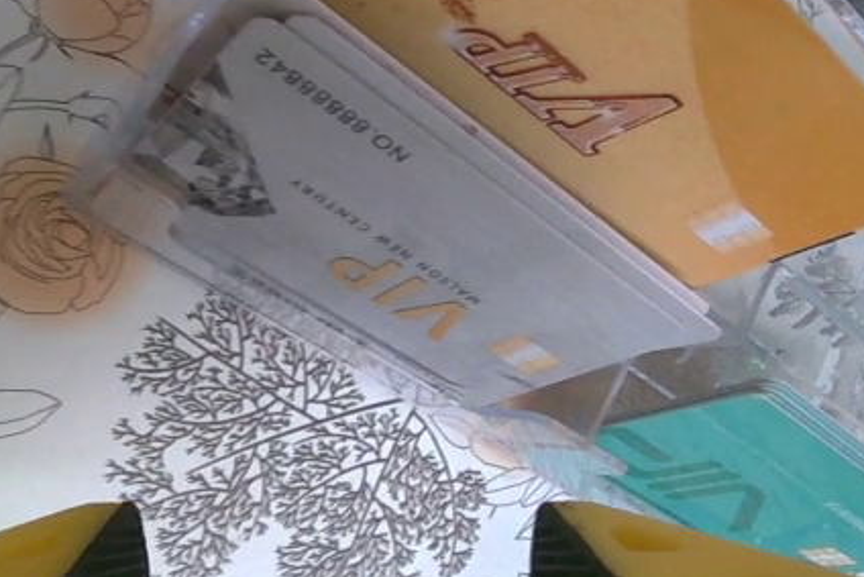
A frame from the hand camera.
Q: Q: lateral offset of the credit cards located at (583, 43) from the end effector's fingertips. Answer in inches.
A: 1.2 to the right
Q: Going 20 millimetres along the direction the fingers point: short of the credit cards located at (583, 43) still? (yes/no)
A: yes
